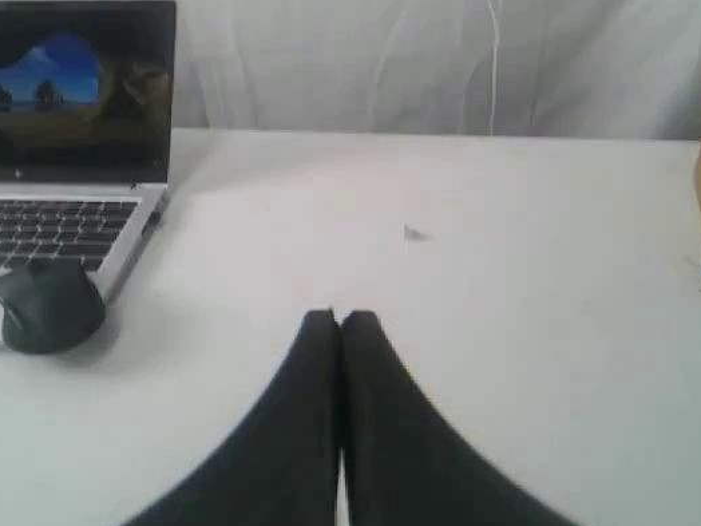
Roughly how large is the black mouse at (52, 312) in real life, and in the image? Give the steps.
Real span ≈ 7.4 cm
Edges: (39, 259), (62, 352)
Apparent span = √((62 - 39)² + (352 - 259)²) = 96 px
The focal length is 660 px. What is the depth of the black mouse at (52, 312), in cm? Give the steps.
Depth = focal length · real span / apparent span = 660 · 7.4 / 96 = 50.9 cm
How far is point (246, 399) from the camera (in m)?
0.45
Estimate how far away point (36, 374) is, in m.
0.47
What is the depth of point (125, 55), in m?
0.66
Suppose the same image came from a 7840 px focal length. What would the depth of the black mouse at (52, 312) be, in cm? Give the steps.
Depth = focal length · real span / apparent span = 7840 · 7.4 / 96 = 604.3 cm
